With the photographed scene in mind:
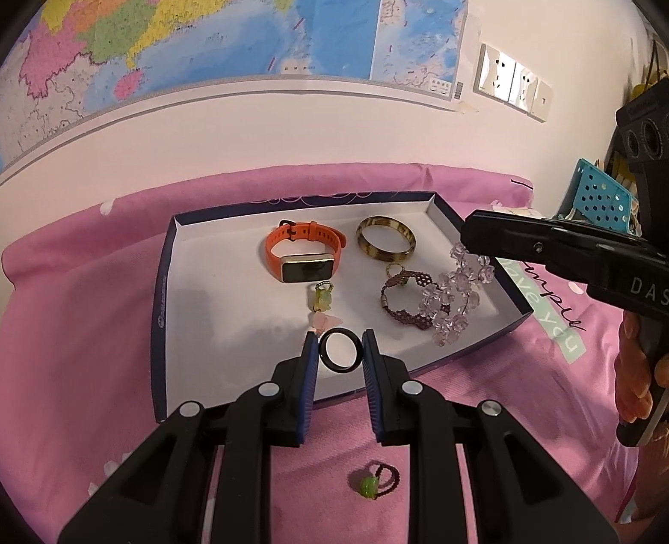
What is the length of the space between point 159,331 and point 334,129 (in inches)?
11.12

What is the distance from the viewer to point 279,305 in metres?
0.20

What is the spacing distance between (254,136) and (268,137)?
0.66 inches

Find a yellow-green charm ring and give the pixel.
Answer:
[322, 298]

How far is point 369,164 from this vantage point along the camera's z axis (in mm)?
330

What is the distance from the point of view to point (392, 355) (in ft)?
0.60

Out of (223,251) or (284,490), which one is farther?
(223,251)

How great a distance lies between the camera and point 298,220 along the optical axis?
0.26 metres

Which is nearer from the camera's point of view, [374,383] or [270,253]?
[374,383]

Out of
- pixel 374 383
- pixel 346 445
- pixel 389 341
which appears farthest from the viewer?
pixel 389 341

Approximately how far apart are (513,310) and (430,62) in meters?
0.32

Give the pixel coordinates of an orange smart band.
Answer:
[304, 253]

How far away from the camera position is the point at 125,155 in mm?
208

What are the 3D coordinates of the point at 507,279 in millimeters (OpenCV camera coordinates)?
(167, 8, 216)

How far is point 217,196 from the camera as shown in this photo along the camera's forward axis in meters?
0.27

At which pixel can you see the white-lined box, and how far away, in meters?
(195, 321), 0.177 meters

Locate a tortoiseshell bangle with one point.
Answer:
(386, 241)

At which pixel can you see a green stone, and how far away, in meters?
(374, 482), 0.113 meters

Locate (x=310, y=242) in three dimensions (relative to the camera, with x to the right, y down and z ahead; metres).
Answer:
(-0.023, -0.029, 0.249)

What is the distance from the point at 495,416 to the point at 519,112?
53.1 cm

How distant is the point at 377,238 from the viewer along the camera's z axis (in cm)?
26.6

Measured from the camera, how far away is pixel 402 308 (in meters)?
0.21

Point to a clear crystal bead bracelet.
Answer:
[451,295]
